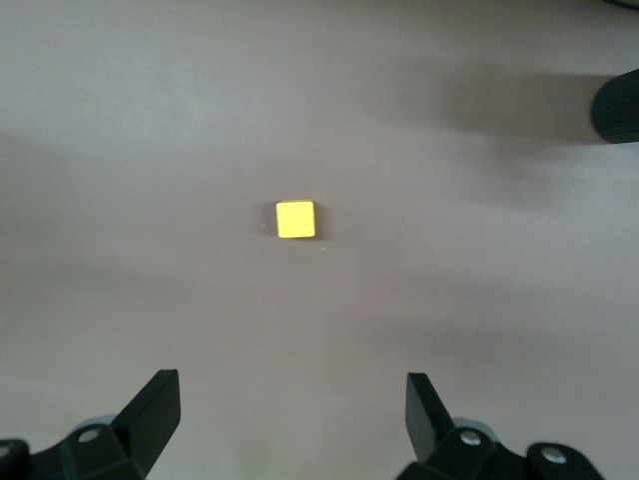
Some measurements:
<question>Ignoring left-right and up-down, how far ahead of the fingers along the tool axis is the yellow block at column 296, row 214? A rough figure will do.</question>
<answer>39 cm</answer>
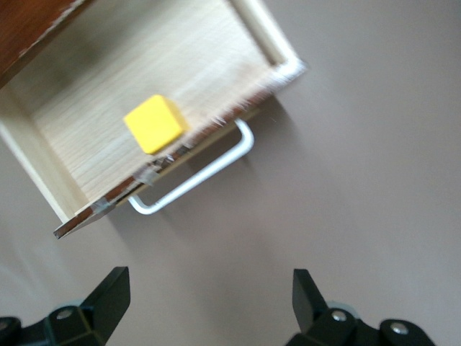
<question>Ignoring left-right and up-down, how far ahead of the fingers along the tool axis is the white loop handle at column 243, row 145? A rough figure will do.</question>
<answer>18 cm</answer>
